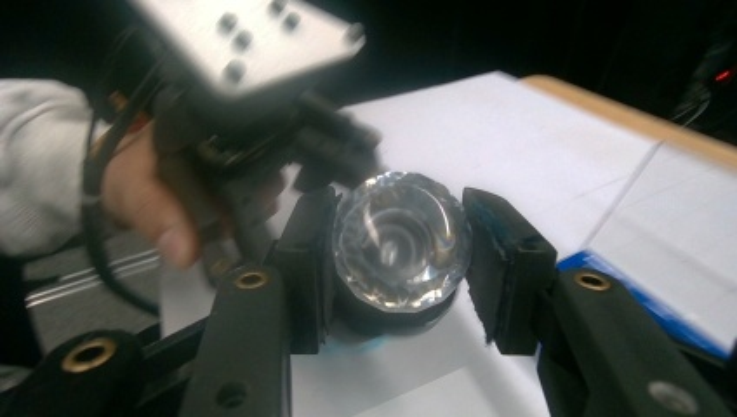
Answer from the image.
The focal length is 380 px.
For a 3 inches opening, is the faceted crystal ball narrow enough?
yes
